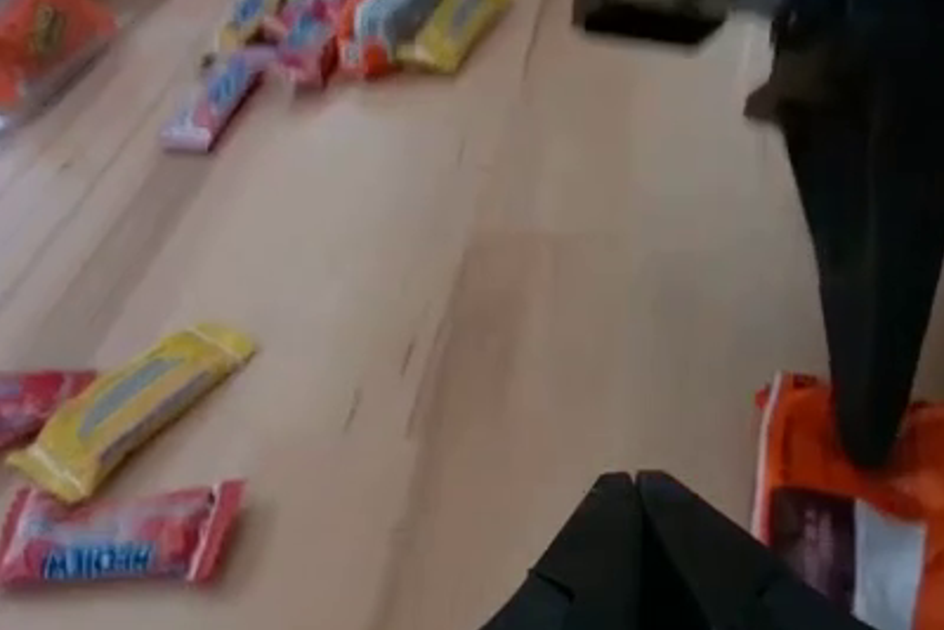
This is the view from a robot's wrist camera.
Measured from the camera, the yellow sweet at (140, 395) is 20cm away.
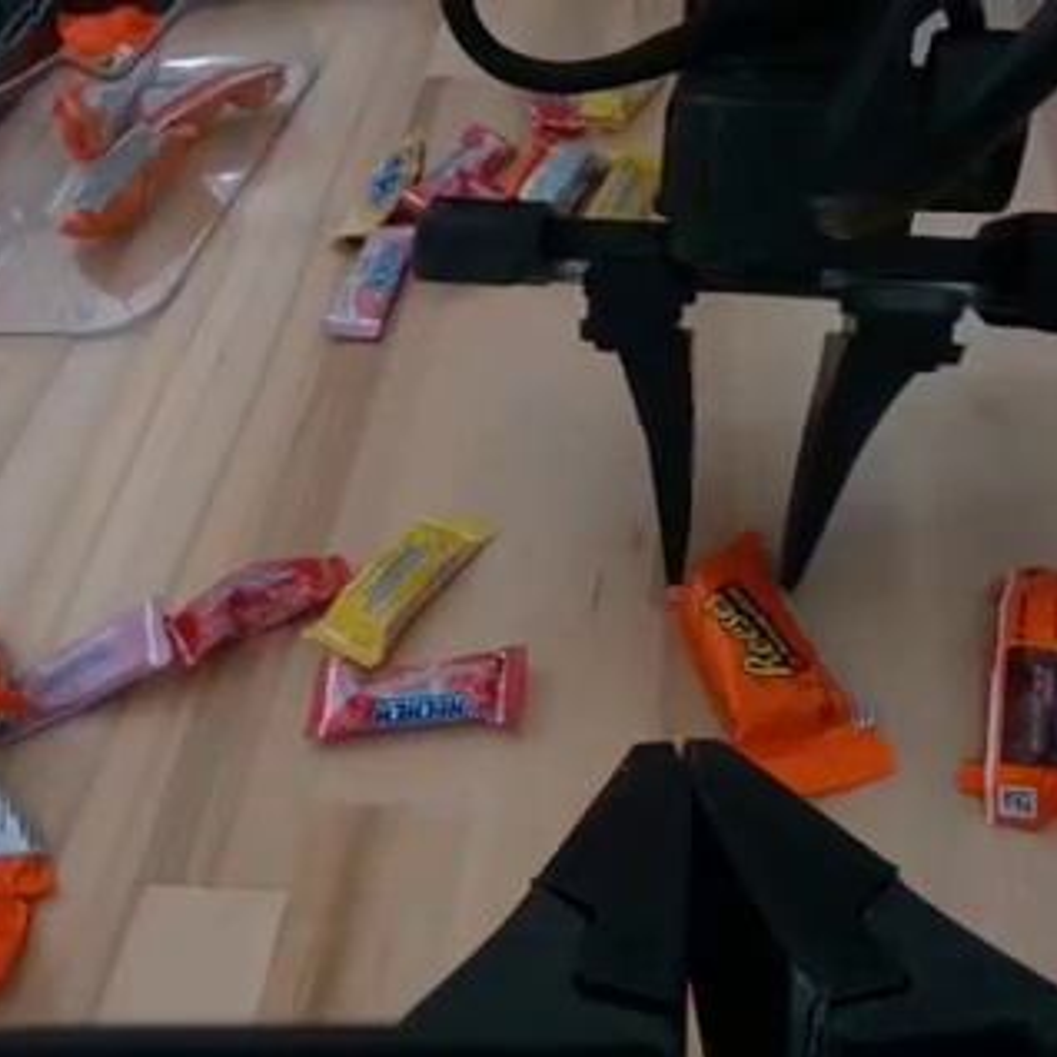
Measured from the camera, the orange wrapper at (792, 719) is 27cm away.
